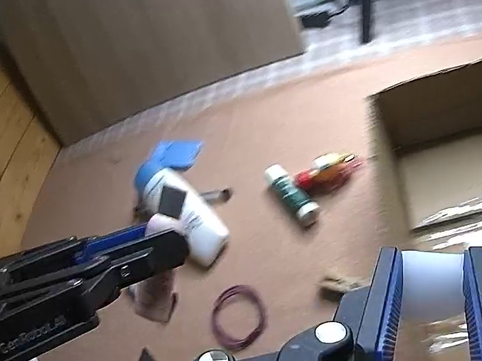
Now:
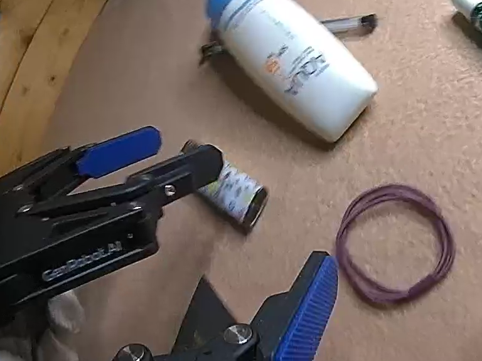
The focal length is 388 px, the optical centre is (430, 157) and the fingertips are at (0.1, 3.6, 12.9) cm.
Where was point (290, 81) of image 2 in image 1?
[184, 232]
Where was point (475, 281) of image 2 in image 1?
[277, 331]
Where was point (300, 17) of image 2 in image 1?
[189, 192]
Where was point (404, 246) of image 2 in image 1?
[244, 317]
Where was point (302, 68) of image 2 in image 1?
[189, 223]
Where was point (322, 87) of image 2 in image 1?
[200, 235]
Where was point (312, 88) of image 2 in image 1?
[195, 235]
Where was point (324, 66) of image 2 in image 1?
[200, 222]
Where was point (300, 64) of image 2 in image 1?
[188, 221]
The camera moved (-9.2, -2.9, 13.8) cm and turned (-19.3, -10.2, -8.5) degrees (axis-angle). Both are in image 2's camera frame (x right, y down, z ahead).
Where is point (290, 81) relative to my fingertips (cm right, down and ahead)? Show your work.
Same point in image 1: (184, 232)
Lens distortion: too large to triangulate
Depth by eye ~ 18.5 cm
Right of the camera ~ -7.0 cm
Down from the camera ~ -3.8 cm
From the fingertips = (right, down, depth) - fingertips = (-7.0, -3.8, 18.5) - (0.1, 3.6, 12.9) = (-7.1, -7.4, 5.6) cm
Between the fingers? no
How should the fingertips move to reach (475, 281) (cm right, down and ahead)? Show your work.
Same point in image 1: (277, 331)
Lens distortion: too large to triangulate
Depth by eye ~ 15.1 cm
Right of the camera ~ 1.8 cm
Down from the camera ~ 5.0 cm
From the fingertips = (right, down, depth) - fingertips = (1.8, 5.0, 15.1) - (0.1, 3.6, 12.9) = (1.7, 1.4, 2.2) cm
Between the fingers? no
